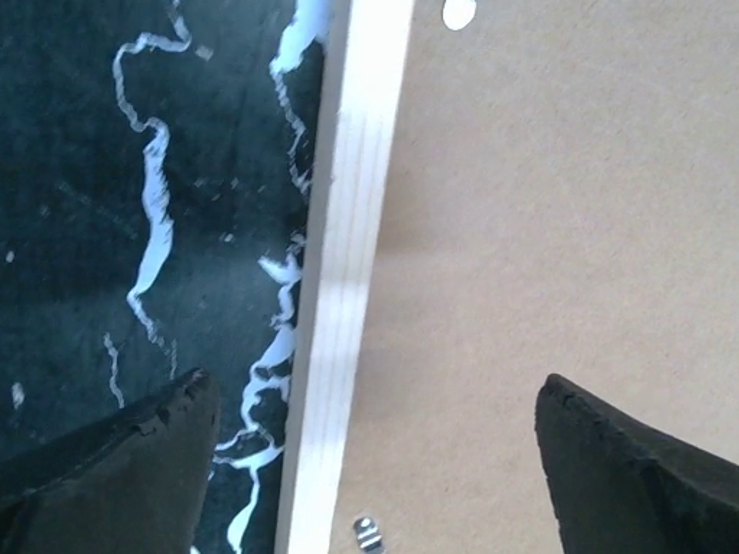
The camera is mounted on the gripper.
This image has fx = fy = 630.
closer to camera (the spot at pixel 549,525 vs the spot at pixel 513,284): the spot at pixel 513,284
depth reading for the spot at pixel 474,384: 21.3 cm
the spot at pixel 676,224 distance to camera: 20.7 cm
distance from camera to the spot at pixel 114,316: 17.8 cm
